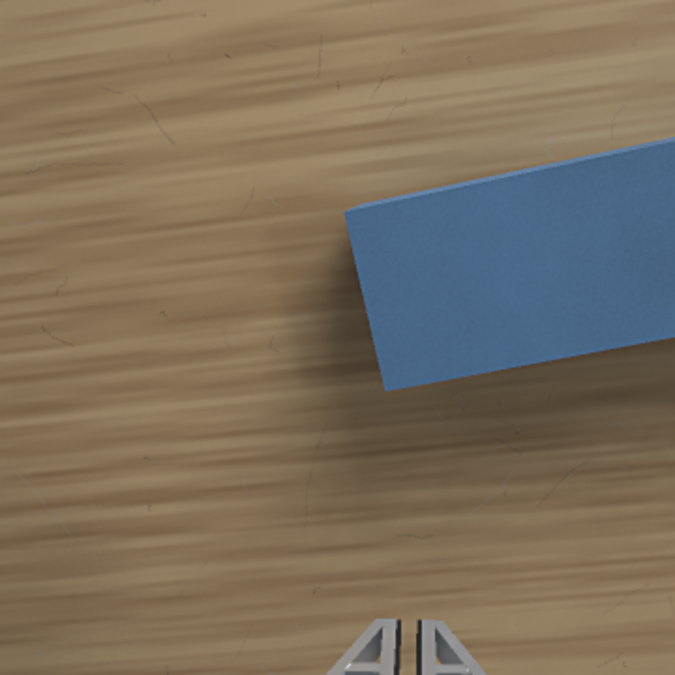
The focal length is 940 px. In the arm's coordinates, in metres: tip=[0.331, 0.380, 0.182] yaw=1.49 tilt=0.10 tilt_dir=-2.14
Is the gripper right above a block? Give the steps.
Block: at (621, 246)
Spot straight below the gripper: (446, 448)
Gap right in the image ≈ 0.037 m
Gap up in the image ≈ 0.054 m
Image right, in the arm's axes = (cos(yaw), sin(yaw)) = (cos(1.49), sin(1.49)) = (0.081, 0.997)
Image up, in the arm's axes = (-sin(yaw), cos(yaw)) = (-0.997, 0.081)
Move = gap right × image right + gap up × image up = 0.037 × (0.081, 0.997) + 0.054 × (-0.997, 0.081) = (-0.051, 0.041) m
Goal = tip + move = (0.331, 0.380) + (-0.051, 0.041) = (0.280, 0.421) m
Distance to move = √((-0.051)² + 0.041²) = 0.065 m
Lined up (within 0.02 m)? 0.065 ≥ 0.02, so no
